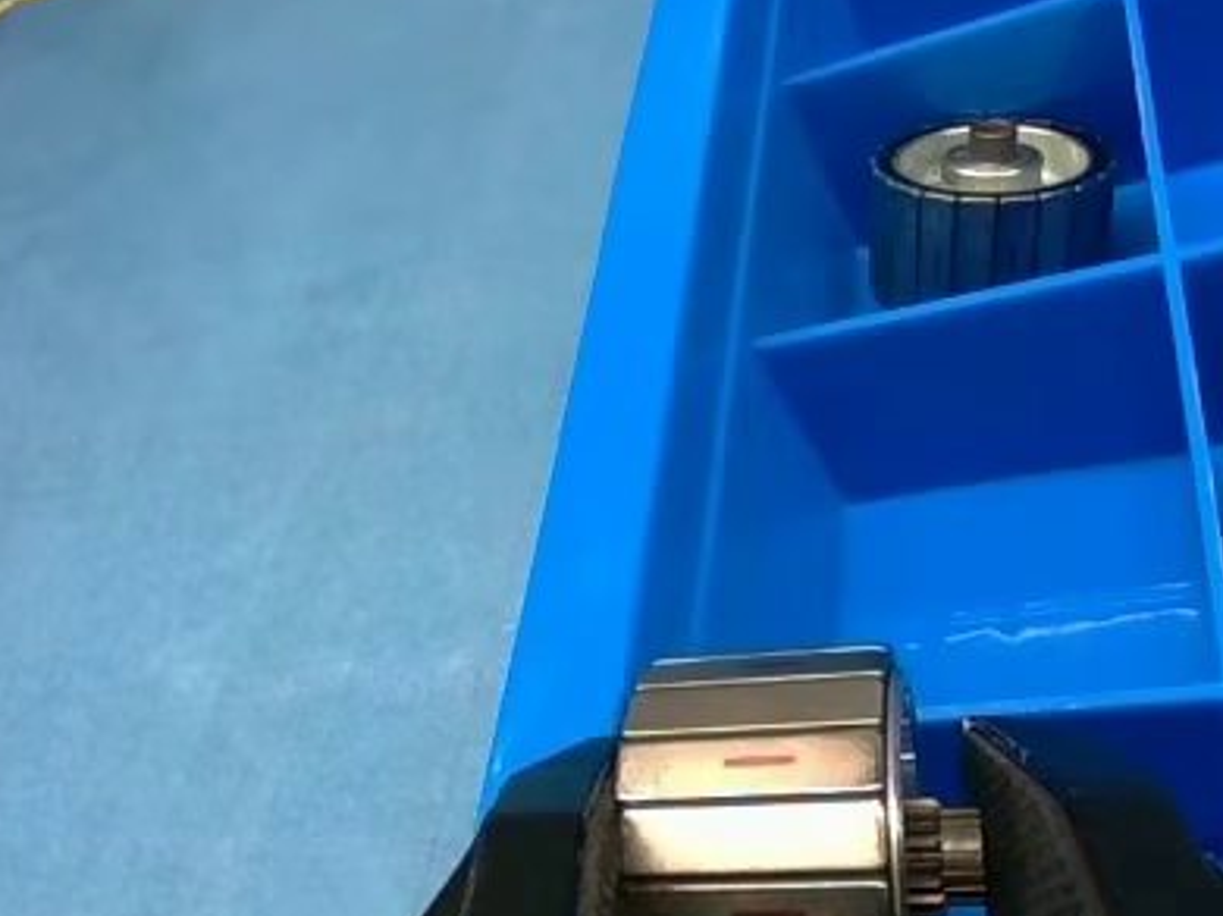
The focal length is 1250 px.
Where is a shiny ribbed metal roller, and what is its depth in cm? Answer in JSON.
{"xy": [992, 202], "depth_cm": 17.2}
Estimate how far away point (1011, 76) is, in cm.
18.1
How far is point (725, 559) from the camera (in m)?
0.144
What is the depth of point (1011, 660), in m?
0.167
